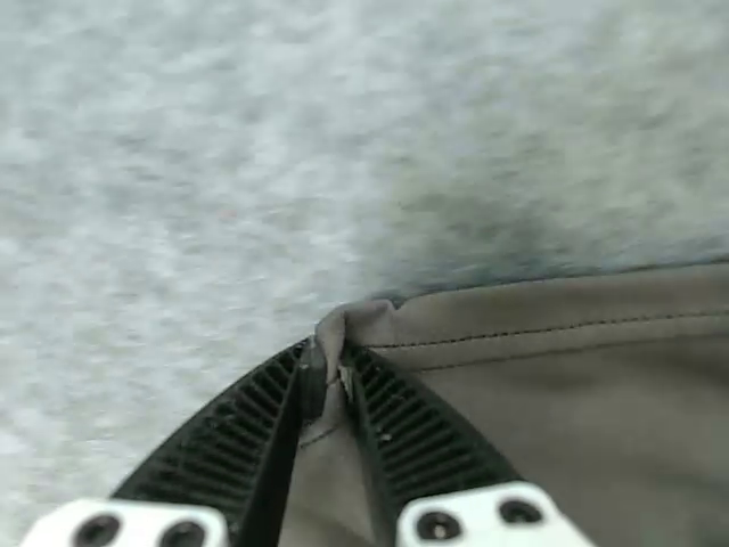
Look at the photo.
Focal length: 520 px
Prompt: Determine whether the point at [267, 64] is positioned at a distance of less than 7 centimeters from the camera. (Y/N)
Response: N

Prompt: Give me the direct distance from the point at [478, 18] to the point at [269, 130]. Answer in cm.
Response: 4.9

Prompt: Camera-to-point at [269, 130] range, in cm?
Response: 11.7

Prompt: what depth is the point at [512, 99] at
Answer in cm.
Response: 11.1

